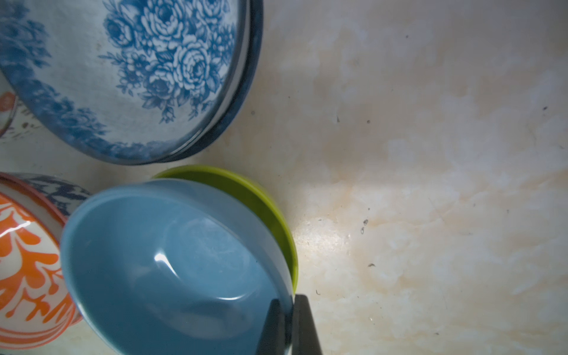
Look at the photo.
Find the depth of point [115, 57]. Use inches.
around 4.5in
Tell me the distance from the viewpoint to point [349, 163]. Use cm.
around 14.4cm
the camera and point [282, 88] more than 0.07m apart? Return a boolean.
true
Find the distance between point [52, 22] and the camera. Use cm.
around 9.6cm
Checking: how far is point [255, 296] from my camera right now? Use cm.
around 12.9cm
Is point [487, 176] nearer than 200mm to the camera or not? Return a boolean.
true
